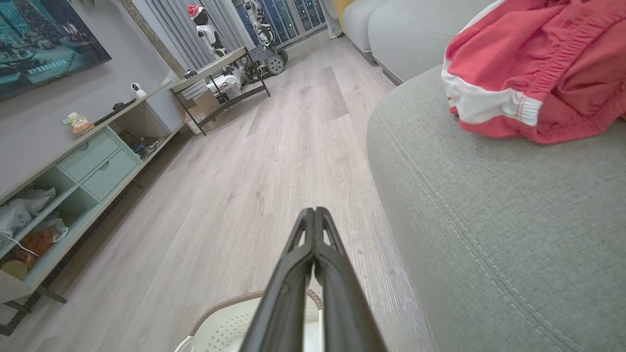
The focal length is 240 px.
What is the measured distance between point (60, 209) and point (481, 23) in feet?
6.713

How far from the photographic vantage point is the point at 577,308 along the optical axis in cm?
14.8

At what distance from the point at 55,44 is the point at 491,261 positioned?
8.778ft

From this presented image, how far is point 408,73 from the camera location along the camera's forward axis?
0.942 metres

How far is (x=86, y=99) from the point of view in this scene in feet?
5.962

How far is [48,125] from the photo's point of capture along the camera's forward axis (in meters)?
1.539

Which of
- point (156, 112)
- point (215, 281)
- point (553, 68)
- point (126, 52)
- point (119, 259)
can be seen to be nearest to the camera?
point (553, 68)

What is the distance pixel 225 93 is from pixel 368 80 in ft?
5.769

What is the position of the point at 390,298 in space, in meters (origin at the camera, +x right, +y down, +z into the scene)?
(0.166, 0.261, 0.528)

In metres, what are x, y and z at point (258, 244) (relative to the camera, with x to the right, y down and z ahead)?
(-0.182, 0.228, 0.830)

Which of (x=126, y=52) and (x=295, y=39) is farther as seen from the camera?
(x=295, y=39)

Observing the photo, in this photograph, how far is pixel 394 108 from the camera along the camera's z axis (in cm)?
42.6

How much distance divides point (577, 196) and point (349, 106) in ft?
4.112

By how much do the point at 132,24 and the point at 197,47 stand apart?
71.1cm

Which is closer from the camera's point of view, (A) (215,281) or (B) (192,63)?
(A) (215,281)

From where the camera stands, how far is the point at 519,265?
17.8cm

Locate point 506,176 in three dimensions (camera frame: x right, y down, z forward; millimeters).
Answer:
(179, -1, 224)

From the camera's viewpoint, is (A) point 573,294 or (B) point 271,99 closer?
(A) point 573,294

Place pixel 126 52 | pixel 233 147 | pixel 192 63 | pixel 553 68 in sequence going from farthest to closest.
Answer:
pixel 192 63
pixel 126 52
pixel 233 147
pixel 553 68

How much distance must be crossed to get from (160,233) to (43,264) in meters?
0.567

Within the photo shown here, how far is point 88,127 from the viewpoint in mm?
1657

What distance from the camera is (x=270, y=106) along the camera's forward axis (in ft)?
6.723

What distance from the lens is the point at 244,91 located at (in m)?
2.943
